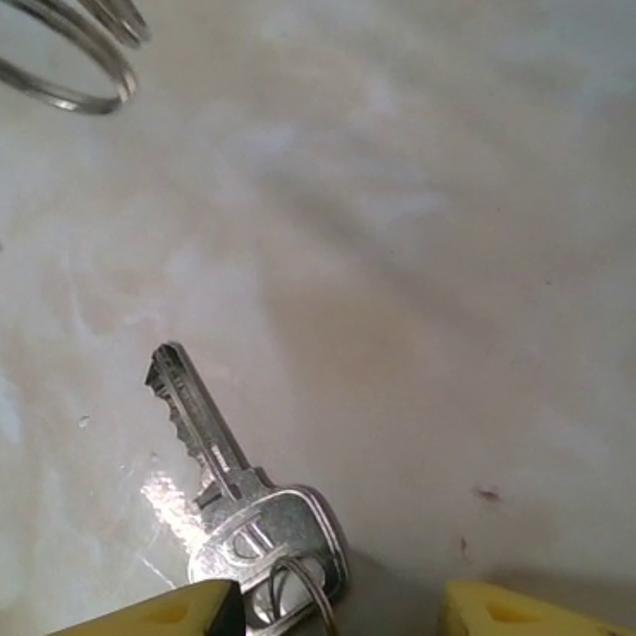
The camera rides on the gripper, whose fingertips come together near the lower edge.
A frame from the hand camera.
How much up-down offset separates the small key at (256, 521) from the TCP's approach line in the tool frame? Up 3 mm.
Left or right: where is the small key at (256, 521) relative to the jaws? Left.
